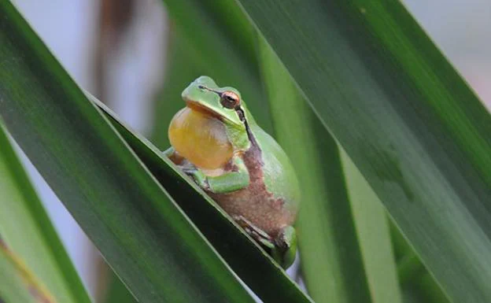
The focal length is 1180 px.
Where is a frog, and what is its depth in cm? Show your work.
Position in the image: (238, 165)
Endpoints: (186, 88), (294, 258)
Apparent size = sqrt((294 - 186)^2 + (258 - 88)^2) = 201 px
True size ≈ 4.2 cm
Distance from the camera = focal length * true size / apparent size = 1180 * 4.2 / 201 = 24.7 cm
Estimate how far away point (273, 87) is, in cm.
22.7
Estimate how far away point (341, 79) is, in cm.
17.8
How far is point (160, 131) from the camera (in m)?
0.302
